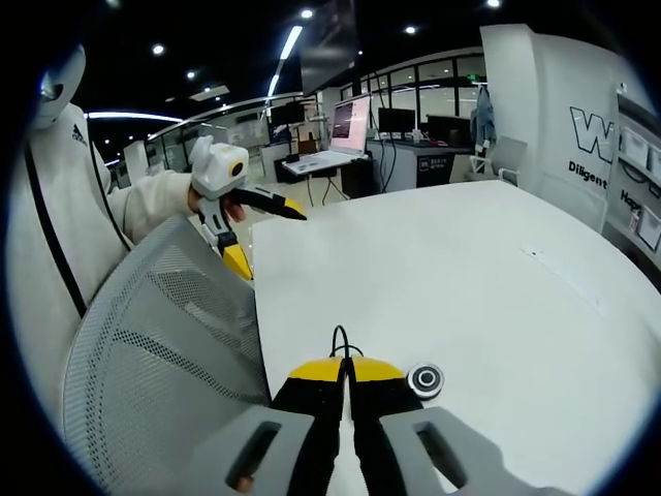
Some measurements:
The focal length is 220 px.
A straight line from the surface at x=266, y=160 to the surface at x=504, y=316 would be 417.6 cm long.
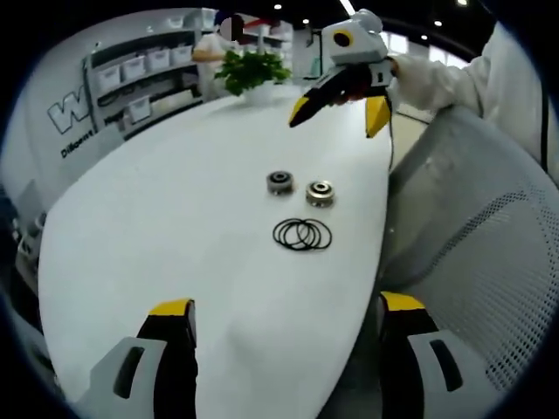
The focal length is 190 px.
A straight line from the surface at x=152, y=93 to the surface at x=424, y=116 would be 616.9 cm long.
